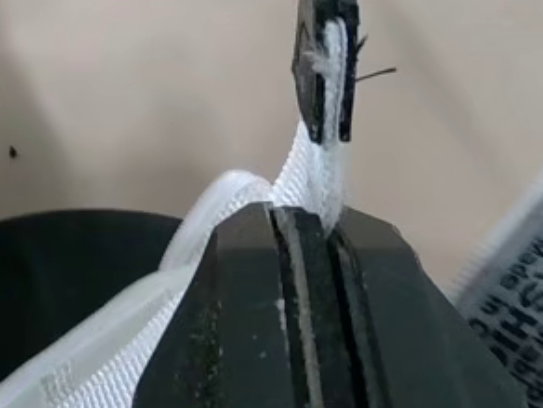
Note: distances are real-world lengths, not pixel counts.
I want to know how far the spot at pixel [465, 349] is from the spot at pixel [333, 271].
Approximately 15 millimeters
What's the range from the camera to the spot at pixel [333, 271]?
Approximately 75 millimeters
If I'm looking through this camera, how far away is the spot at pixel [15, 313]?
Approximately 160 millimeters
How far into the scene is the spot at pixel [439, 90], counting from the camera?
Approximately 212 millimeters
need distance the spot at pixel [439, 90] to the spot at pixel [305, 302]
Approximately 155 millimeters
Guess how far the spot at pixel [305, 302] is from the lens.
Approximately 70 millimeters
